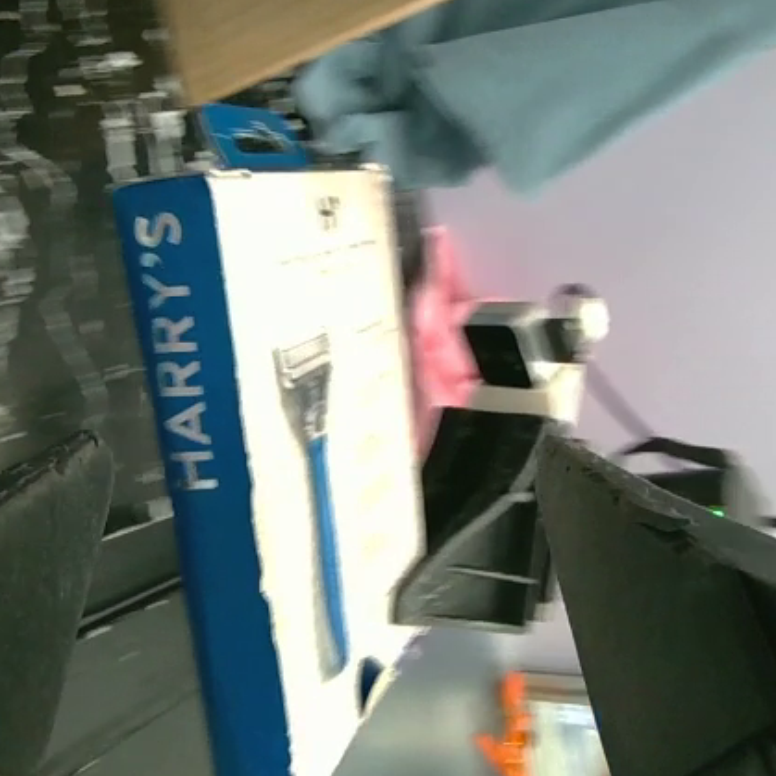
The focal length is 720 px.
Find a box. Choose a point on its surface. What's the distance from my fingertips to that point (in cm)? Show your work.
Where the fingertips would meet: at (328, 456), depth: about 14.9 cm
Box: at (263, 273), depth: about 19.5 cm
Forward = object depth - fingertip depth = 19.5 - 14.9 = 4.6 cm
Right of the fingertips: about -1.8 cm
Down from the fingertips: about -4.3 cm
Total distance = sqrt(forward^2 + right^2 + down^2) = sqrt(4.6^2 + (-1.8)^2 + (-4.3)^2) = 6.5 cm
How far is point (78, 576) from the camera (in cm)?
13.2
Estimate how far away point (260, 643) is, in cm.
20.4
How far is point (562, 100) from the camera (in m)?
0.611
